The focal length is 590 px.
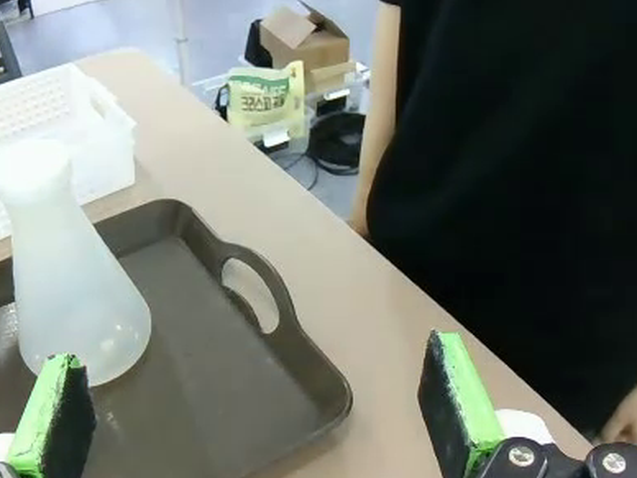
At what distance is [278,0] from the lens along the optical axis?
12.594 feet

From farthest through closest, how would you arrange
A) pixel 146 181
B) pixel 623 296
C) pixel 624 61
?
pixel 146 181 → pixel 623 296 → pixel 624 61

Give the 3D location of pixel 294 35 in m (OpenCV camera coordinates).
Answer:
(-0.080, -0.781, 2.198)

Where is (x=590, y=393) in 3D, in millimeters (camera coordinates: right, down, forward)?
(243, 136, 480)

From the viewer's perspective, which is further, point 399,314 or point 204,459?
point 399,314

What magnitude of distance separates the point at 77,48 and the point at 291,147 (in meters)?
1.684

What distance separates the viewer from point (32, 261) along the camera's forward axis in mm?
347

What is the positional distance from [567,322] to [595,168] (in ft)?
0.451

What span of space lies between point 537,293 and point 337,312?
16.6 centimetres

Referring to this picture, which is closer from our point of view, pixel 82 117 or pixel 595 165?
pixel 595 165

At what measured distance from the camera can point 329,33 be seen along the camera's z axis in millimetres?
2239

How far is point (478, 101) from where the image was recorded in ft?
1.451

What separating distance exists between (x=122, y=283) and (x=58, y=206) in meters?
0.090

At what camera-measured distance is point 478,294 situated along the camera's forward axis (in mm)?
514

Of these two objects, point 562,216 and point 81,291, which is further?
point 562,216

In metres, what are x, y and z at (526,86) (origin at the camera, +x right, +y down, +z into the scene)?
(0.151, -0.107, 0.401)

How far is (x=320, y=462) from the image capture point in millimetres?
377

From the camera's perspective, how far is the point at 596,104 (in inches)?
14.34

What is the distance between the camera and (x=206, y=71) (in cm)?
294.6

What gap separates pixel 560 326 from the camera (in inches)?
18.23

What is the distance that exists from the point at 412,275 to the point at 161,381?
26.5 centimetres

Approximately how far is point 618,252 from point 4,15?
413.3 cm

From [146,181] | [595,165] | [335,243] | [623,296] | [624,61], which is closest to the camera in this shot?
[624,61]
